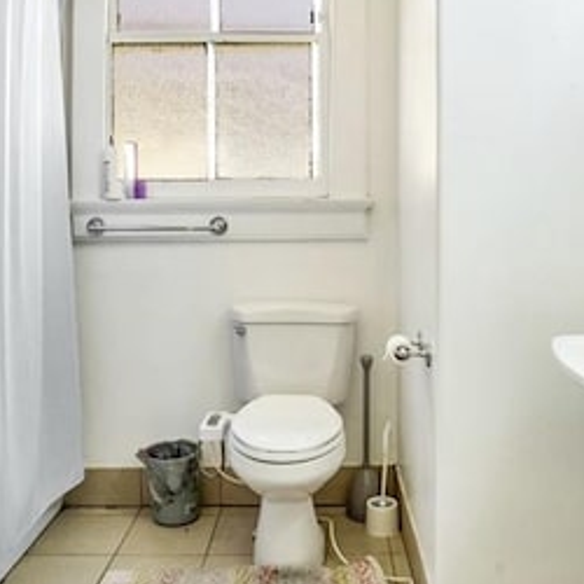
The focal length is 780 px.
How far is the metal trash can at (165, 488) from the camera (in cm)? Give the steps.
Edge pixels: (169, 440), (169, 527)
Real span ≈ 28.4 cm
Span in pixels = 527 - 440 = 87 px
Distance = focal length * real span / span in pixels = 780 * 28.4 / 87 = 254.6 cm
